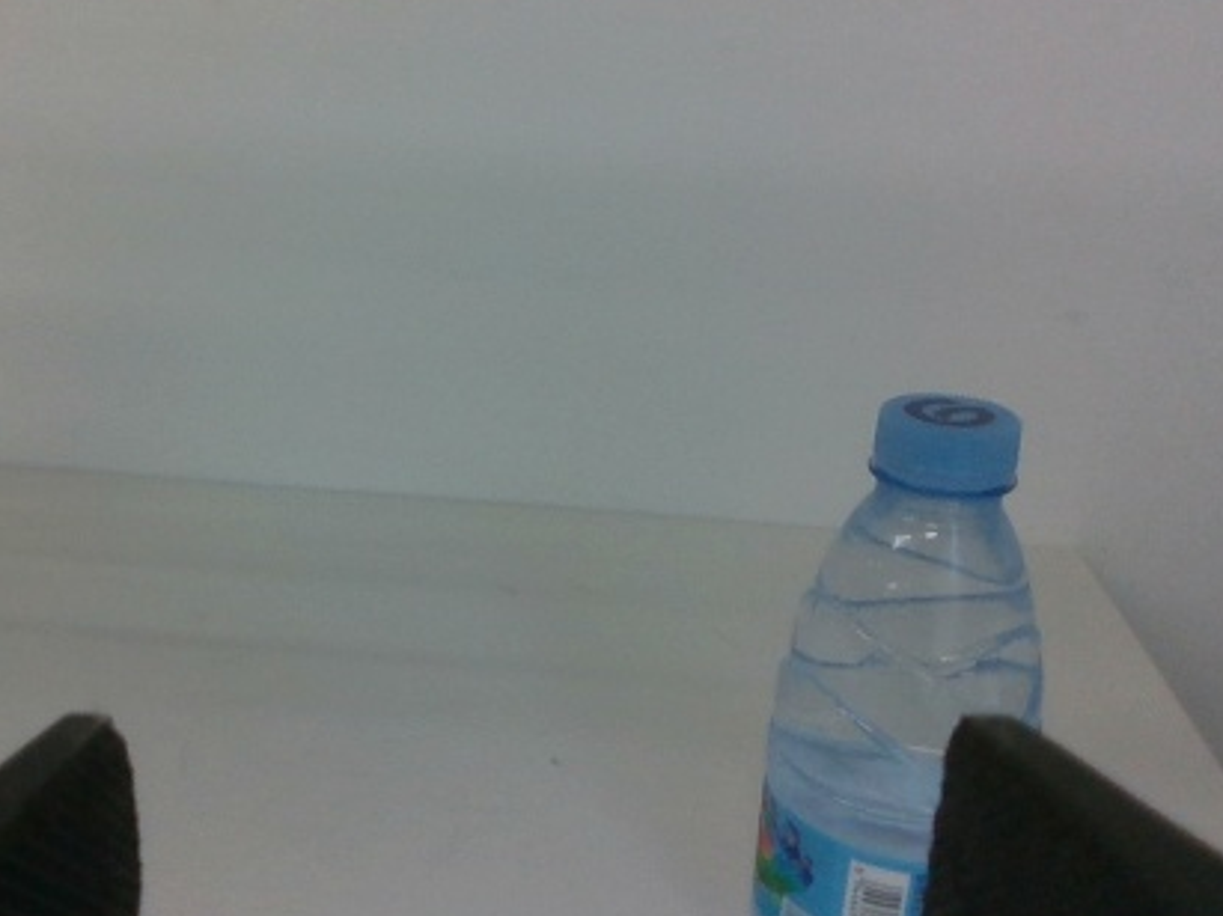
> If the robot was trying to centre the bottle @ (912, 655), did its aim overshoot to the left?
yes
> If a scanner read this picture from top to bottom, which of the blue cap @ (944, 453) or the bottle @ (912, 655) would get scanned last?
the bottle
